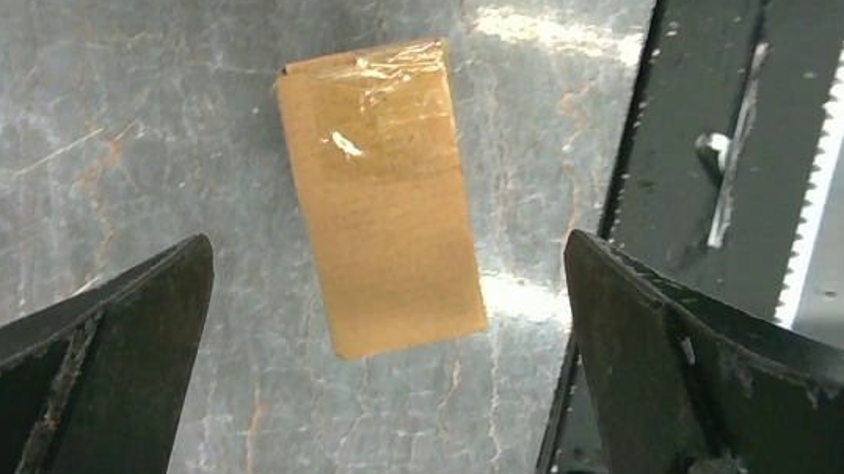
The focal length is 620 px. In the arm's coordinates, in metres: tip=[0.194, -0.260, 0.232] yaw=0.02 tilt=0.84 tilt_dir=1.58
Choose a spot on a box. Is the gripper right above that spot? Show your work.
Box: pixel (366, 115)
Where the gripper would land: (389, 224)
Error right in the image ≈ -0.006 m
Error up in the image ≈ 0.033 m
Image right, in the arm's axes = (cos(yaw), sin(yaw)) = (cos(0.02), sin(0.02)) = (1.000, 0.020)
Image up, in the arm's axes = (-sin(yaw), cos(yaw)) = (-0.020, 1.000)
Move = error right · image right + error up · image up = -0.006 · (1.000, 0.020) + 0.033 · (-0.020, 1.000) = (-0.007, 0.033) m
Target = tip + move = (0.194, -0.260) + (-0.007, 0.033) = (0.187, -0.227) m
Length of the move = √((-0.007)² + 0.033²) = 0.034 m
Lined up (within 0.02 m)? 0.034 ≥ 0.02, so no
